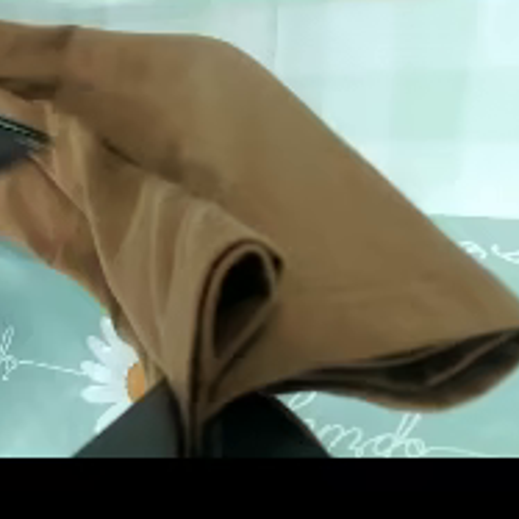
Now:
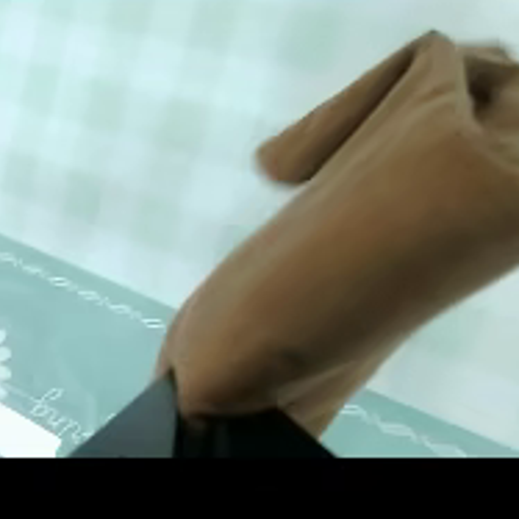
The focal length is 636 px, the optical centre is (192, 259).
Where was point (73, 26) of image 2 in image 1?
out of view
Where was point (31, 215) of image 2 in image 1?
out of view
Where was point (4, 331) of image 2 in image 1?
out of view
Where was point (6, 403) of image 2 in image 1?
out of view
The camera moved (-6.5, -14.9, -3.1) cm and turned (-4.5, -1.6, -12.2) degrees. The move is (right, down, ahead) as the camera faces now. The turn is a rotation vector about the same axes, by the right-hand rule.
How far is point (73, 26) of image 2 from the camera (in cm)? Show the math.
Match in image 1: out of view, so can't triangulate
Depth by eye ≈ 56.7 cm
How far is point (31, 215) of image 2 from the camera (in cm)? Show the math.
Match in image 1: out of view, so can't triangulate
Depth by eye ≈ 60.3 cm
